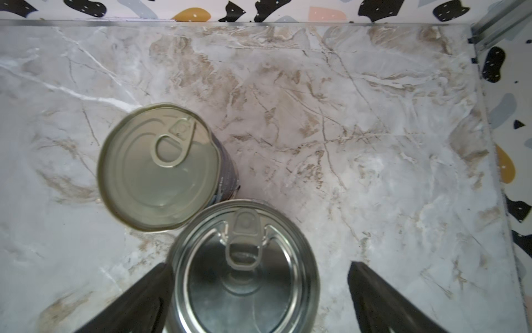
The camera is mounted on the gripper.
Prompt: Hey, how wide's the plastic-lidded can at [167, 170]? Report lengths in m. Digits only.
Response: 0.076

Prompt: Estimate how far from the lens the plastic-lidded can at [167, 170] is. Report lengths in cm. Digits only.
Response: 11.4

